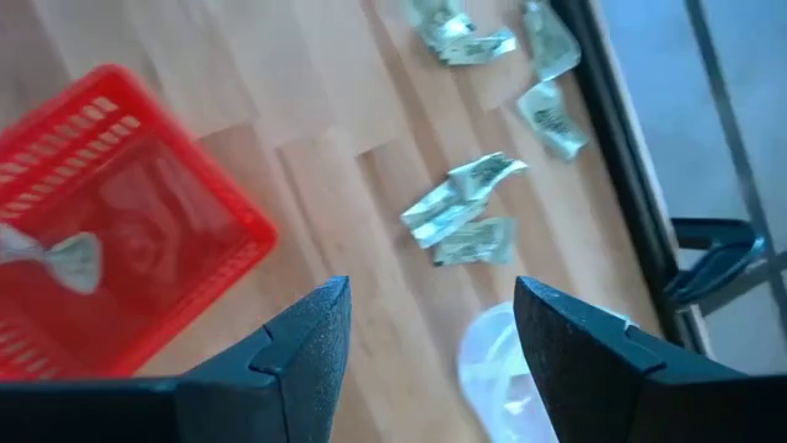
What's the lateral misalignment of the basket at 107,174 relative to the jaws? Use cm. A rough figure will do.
left 18
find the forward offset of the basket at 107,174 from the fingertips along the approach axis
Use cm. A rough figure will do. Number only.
13
